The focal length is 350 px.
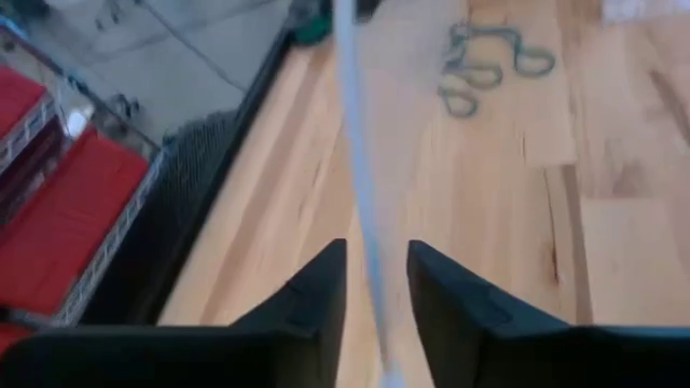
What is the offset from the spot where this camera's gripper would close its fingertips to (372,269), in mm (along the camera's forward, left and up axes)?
(164, -9, -37)

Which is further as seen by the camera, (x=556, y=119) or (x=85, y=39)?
(x=85, y=39)

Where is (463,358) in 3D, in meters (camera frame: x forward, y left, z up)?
(0.067, -0.022, -0.031)

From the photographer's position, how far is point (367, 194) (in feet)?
1.062

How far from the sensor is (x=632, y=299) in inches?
7.98

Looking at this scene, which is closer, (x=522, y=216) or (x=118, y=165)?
(x=522, y=216)

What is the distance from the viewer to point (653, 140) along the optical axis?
9.76 inches

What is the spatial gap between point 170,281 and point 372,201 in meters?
0.225

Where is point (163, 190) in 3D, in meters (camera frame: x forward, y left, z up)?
(0.757, 0.402, 0.016)

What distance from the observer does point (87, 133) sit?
109.6cm

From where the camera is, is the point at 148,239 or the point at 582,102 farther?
the point at 148,239

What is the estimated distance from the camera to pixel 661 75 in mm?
273

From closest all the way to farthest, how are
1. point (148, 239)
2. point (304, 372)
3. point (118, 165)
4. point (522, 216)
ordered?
point (304, 372) → point (522, 216) → point (148, 239) → point (118, 165)

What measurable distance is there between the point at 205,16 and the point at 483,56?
11.663ft

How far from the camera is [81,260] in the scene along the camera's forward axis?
1004 mm

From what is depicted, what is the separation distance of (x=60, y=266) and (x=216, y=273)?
928mm

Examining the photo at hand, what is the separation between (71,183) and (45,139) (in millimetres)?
140

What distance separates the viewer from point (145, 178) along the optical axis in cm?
116.0

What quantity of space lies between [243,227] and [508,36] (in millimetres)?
348

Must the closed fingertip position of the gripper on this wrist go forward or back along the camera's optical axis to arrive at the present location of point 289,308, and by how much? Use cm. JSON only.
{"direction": "back", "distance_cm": 4.6}

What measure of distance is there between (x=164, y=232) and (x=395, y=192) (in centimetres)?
53.4

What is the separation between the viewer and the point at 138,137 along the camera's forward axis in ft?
3.774

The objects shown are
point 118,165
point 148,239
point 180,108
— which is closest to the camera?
point 148,239

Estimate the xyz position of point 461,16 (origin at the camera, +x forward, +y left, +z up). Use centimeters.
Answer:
(42.0, -13.8, 21.9)

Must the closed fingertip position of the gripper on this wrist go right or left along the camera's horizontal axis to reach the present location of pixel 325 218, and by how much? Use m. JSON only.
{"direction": "left", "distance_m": 0.032}

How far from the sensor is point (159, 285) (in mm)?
352

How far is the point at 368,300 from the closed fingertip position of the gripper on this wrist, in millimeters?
170
